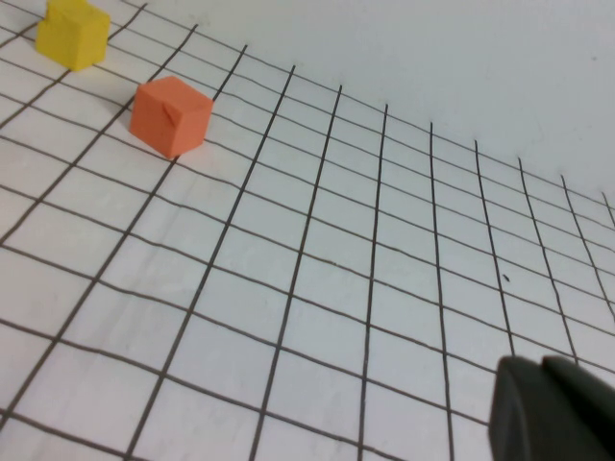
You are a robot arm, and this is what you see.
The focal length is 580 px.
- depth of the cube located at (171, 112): 31.1 cm
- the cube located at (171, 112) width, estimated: 4.4 cm
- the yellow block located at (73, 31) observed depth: 33.6 cm
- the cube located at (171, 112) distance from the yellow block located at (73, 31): 8.4 cm
